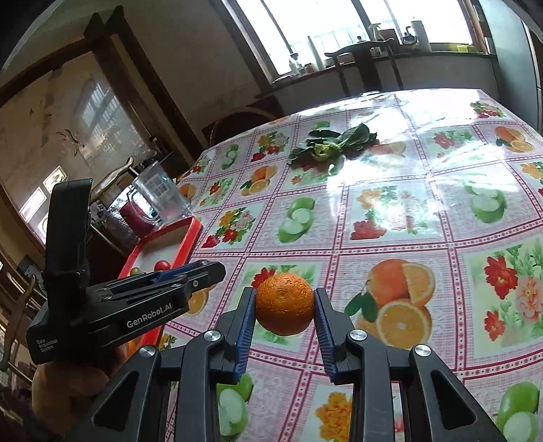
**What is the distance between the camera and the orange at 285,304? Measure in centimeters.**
Around 10.4 centimeters.

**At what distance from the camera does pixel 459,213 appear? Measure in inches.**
Around 7.0 inches.

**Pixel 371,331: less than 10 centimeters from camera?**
No.

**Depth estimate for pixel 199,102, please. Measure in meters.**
Around 1.700 meters.

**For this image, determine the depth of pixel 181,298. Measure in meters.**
Around 0.129 meters.

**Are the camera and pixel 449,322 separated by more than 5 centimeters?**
Yes.

